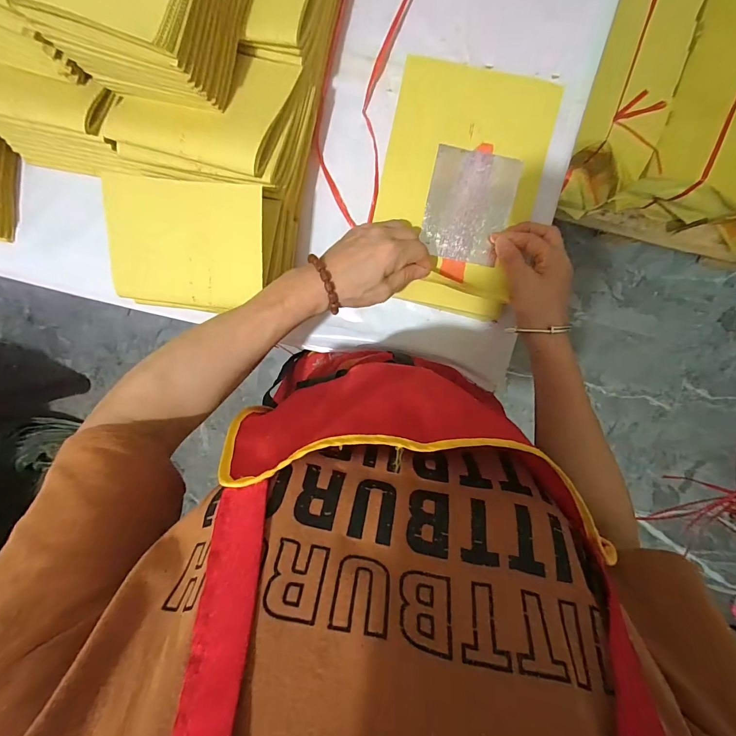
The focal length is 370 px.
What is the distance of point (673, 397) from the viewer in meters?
1.32

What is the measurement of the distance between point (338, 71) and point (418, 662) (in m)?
0.52

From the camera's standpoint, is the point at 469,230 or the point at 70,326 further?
the point at 70,326

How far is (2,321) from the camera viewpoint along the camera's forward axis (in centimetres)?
153.4

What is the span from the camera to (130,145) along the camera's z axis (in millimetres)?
362

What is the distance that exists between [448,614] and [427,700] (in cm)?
3.1

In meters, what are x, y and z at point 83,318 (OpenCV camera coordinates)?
(-1.136, -0.198, 1.509)

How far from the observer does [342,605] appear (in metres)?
0.15

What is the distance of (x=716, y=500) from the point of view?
1.38m

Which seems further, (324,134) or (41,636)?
(324,134)

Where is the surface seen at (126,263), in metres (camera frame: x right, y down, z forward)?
(-0.238, -0.103, 0.373)

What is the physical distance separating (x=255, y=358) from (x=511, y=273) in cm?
24.9

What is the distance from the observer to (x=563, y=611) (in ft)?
0.54

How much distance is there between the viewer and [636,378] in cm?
130.9

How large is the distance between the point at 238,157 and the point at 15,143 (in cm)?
29.6

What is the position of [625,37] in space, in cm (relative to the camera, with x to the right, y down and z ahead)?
(53.3, -68.4, 77.4)

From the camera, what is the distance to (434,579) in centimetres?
16.5

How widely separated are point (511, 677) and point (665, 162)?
103.9 centimetres

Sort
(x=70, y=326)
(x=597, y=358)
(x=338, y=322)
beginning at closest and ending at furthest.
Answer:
(x=338, y=322), (x=597, y=358), (x=70, y=326)

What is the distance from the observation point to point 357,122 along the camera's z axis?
1.378 ft

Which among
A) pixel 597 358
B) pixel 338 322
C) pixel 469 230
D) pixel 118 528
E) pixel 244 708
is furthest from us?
pixel 597 358

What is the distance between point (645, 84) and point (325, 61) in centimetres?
78.8

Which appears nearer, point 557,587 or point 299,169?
point 557,587
